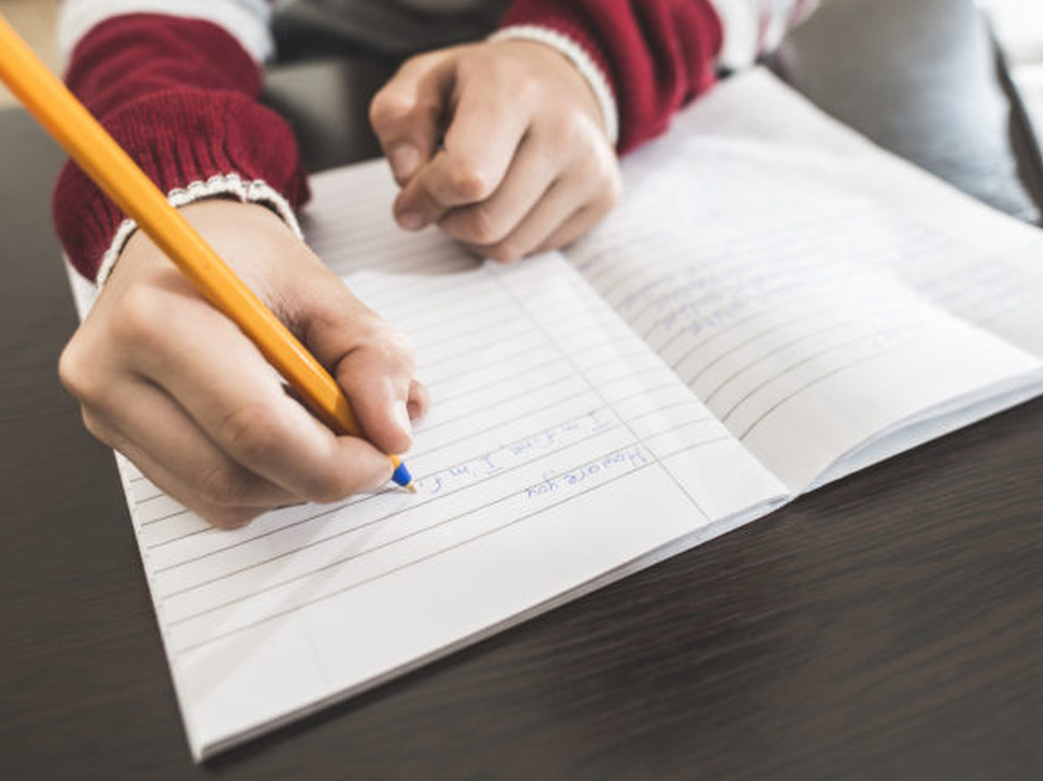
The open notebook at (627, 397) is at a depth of 29.7 cm.
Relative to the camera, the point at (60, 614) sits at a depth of 25.3 cm.
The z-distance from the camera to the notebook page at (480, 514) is 26.4 cm.
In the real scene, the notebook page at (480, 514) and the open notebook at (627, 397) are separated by 6.1 cm, point to point.
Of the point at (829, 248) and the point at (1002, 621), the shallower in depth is the point at (1002, 621).
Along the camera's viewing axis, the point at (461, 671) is 23.9 cm out.
